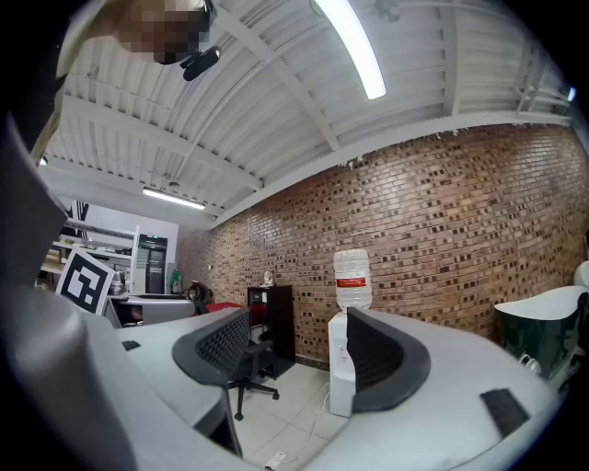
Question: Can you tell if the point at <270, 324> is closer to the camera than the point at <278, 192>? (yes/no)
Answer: yes

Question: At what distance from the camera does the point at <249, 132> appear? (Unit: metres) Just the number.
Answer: 1.5

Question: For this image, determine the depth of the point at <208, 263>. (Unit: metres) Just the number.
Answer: 3.2

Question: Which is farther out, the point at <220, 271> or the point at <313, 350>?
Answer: point at <220, 271>

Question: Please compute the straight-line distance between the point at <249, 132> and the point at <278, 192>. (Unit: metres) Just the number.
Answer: 1.0

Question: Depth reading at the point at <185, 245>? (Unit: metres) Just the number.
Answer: 4.8

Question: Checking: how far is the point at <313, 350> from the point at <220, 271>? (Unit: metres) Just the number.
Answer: 2.4

